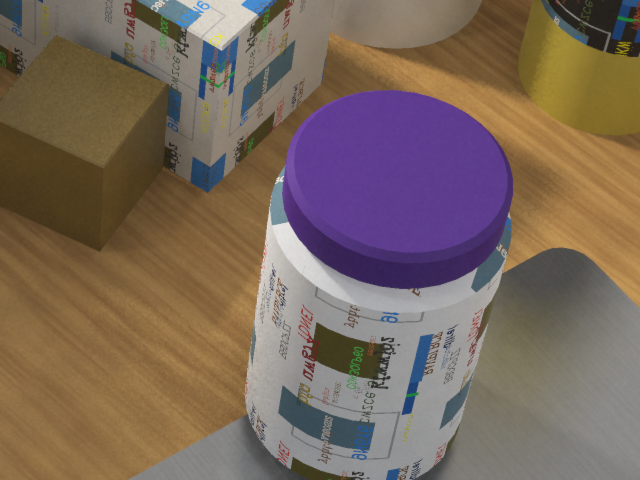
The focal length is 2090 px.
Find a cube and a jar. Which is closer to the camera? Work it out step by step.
Cube: at (80, 141), depth ≈ 66.0 cm
Jar: at (376, 286), depth ≈ 56.3 cm
Comparison: 56.3 < 66.0
Closer: jar
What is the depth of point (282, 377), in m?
0.607
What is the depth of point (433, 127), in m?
0.581
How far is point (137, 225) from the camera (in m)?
0.696
